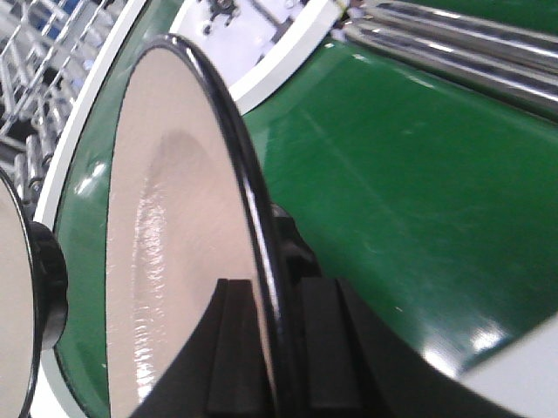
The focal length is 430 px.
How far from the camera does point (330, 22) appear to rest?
2.006ft

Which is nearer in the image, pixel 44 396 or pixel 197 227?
pixel 197 227

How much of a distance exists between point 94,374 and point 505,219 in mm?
649

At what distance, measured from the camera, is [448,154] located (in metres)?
0.404

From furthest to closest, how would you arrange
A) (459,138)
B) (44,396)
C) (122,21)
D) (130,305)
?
(122,21) → (44,396) → (459,138) → (130,305)

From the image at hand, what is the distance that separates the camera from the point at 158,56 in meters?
0.166

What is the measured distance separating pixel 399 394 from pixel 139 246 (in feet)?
0.643

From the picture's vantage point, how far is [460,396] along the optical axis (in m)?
0.067

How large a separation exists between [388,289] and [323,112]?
0.262 meters

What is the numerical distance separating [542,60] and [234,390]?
0.418 metres

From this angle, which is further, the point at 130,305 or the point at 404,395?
the point at 130,305

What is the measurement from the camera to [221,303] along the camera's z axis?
101 mm

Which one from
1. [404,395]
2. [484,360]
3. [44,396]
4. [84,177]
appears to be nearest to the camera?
[404,395]

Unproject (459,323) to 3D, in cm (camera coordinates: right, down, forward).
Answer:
(14.0, 9.9, 33.3)

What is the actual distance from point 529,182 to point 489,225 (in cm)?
4.5

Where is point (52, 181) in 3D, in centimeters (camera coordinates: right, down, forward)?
(-61.0, -3.6, 118.3)

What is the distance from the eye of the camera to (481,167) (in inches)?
14.79

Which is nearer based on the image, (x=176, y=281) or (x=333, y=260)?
(x=176, y=281)

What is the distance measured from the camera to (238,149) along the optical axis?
0.117 meters

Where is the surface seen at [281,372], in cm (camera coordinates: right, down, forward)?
(0.1, 3.4, 8.4)

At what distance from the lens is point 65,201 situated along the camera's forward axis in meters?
1.148

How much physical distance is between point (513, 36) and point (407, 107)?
4.49 inches

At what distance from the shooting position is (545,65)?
0.378 m
